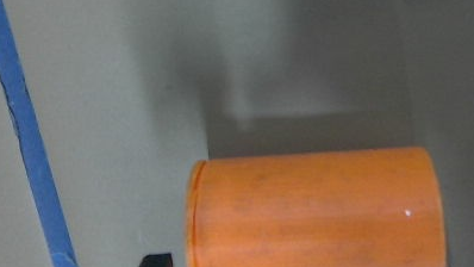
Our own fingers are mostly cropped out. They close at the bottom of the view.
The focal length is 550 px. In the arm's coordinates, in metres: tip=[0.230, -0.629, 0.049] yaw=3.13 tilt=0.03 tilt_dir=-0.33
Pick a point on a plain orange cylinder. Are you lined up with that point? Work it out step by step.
Plain orange cylinder: at (317, 236)
Going straight down, the gripper lands at: (336, 250)
Gap right in the picture ≈ -0.006 m
Gap up in the picture ≈ 0.004 m
Picture right, in the arm's axes = (cos(yaw), sin(yaw)) = (cos(3.13), sin(3.13)) = (-1.000, 0.012)
Picture up, in the arm's axes = (-sin(yaw), cos(yaw)) = (-0.012, -1.000)
Move = gap right * picture right + gap up * picture up = -0.006 * (-1.000, 0.012) + 0.004 * (-0.012, -1.000) = (0.006, -0.004) m
Goal = tip + move = (0.230, -0.629) + (0.006, -0.004) = (0.236, -0.633) m
Distance to move = sqrt(0.006^2 + (-0.004)^2) = 0.007 m
Lined up (within 0.02 m)? 0.007 < 0.02, so yes
